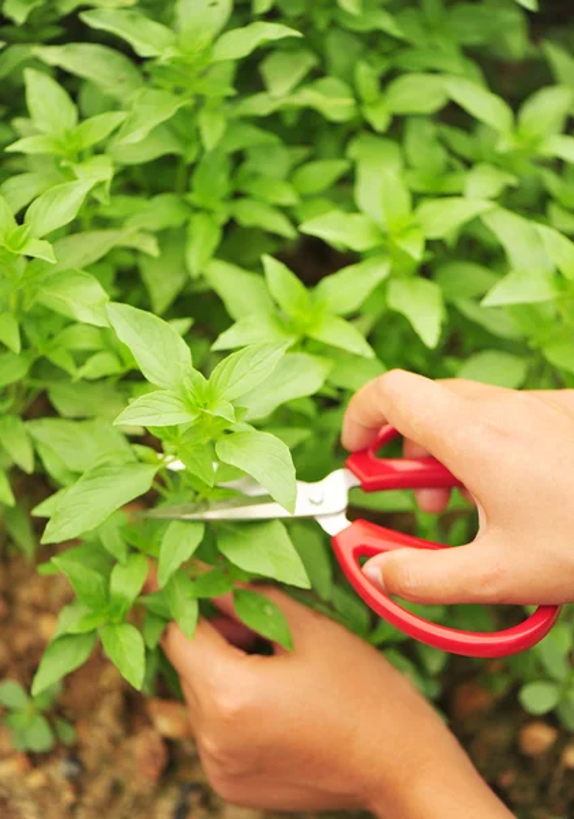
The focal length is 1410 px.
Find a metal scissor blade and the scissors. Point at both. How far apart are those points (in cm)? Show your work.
Metal scissor blade: at (269, 508), depth ~ 55.7 cm
Scissors: at (370, 541), depth ~ 54.7 cm
Gap across the image ~ 4.1 cm
Depth gap = 55.7 - 54.7 = 1.0 cm
Distance = sqrt(gap across the image**2 + depth gap**2) = sqrt(4.1**2 + 1.0**2) = 4.2 cm
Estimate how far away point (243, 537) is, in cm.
55.6
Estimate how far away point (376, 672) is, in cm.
60.4
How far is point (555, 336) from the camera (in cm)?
64.5
